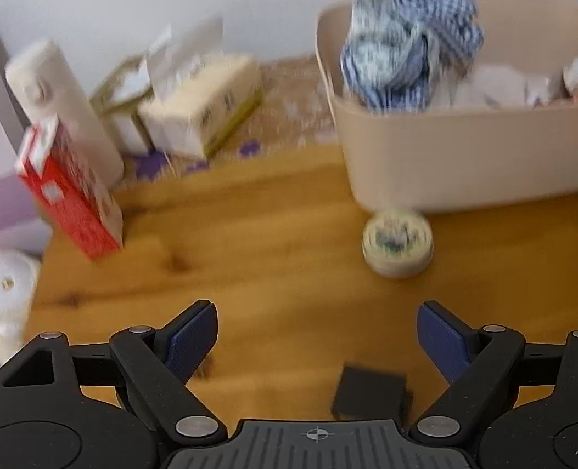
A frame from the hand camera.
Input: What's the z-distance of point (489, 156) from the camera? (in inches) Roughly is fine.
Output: Roughly 10 in
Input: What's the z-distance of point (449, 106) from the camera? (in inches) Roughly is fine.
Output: Roughly 12 in
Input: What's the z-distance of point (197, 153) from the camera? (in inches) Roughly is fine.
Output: Roughly 16 in
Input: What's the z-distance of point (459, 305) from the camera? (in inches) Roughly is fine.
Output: Roughly 11 in
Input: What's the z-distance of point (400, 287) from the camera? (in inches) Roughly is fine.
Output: Roughly 12 in
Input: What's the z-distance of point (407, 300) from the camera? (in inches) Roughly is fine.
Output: Roughly 11 in
